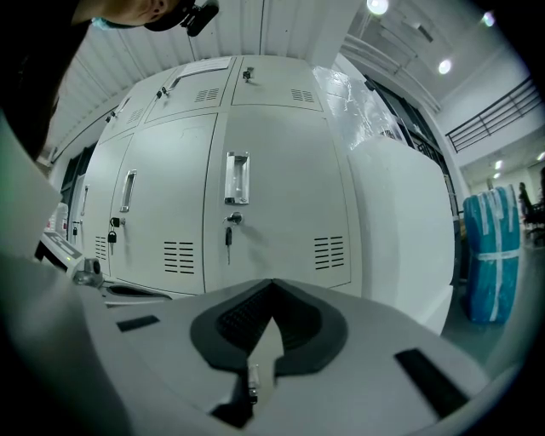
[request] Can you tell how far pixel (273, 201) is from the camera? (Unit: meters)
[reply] 0.230
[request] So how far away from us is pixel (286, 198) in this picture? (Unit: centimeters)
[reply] 23.5
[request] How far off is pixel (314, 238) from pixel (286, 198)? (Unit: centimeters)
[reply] 9.2
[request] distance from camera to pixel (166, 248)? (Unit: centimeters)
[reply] 20.8
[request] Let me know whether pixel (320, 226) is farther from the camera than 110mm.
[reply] yep
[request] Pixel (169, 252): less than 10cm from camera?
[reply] nope
